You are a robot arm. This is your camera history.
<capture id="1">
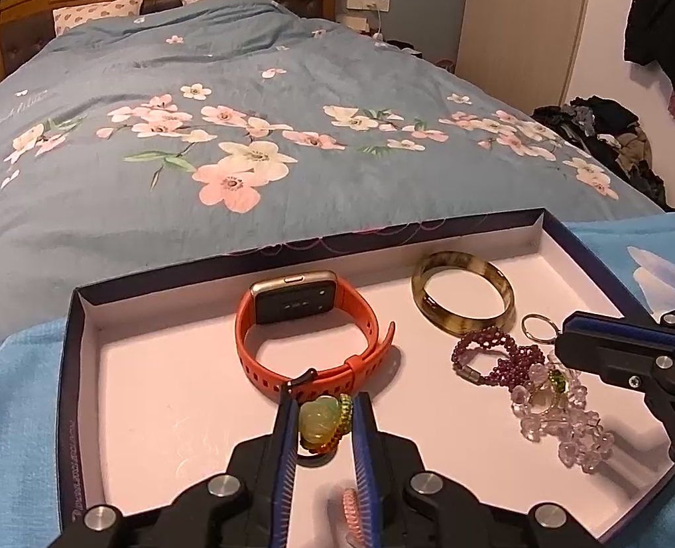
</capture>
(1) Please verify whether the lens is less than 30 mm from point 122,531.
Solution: No
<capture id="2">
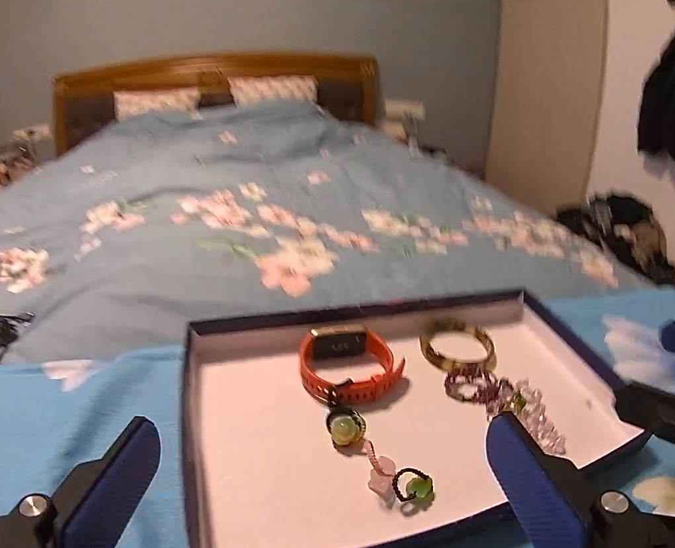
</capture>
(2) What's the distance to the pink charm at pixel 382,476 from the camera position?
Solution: About 202 mm
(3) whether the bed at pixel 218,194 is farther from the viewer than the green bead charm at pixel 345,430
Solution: Yes
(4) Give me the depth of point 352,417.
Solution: About 242 mm
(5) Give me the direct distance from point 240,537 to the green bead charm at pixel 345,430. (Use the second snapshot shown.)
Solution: About 89 mm
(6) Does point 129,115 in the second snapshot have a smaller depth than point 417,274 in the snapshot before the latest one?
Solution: No
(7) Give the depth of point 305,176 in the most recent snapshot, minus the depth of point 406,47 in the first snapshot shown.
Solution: -941 mm
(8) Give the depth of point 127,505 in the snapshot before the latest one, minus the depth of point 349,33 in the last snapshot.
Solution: -1913 mm
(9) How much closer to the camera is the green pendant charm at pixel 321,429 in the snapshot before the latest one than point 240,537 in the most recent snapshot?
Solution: 49 mm
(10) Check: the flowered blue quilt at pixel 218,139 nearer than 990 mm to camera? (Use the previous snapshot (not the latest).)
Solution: Yes
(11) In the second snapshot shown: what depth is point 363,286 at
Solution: About 537 mm
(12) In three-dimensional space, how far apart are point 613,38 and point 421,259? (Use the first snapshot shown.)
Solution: About 1847 mm
